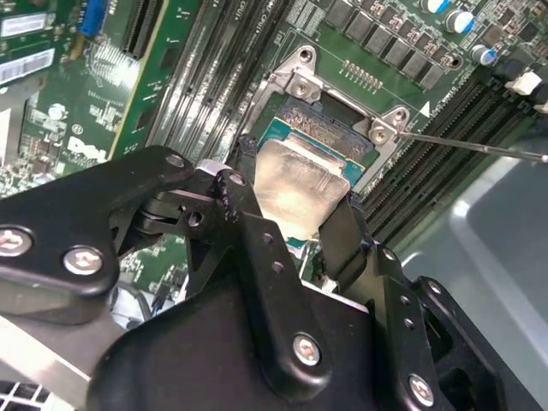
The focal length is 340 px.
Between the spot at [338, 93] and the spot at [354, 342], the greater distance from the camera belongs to the spot at [338, 93].
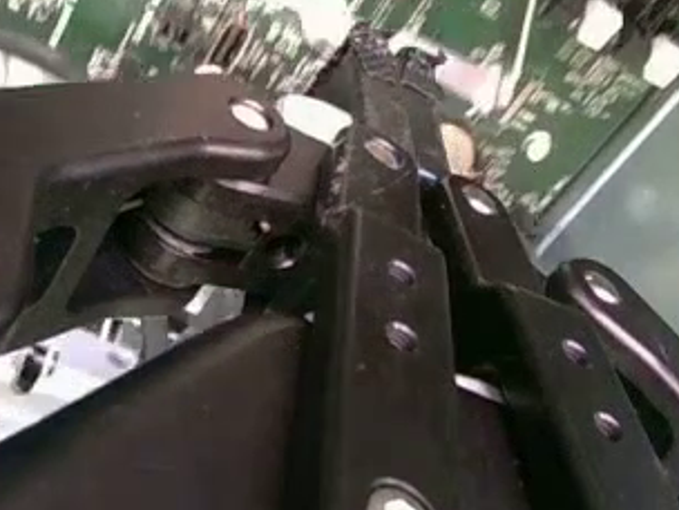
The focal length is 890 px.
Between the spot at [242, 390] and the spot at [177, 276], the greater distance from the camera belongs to the spot at [177, 276].
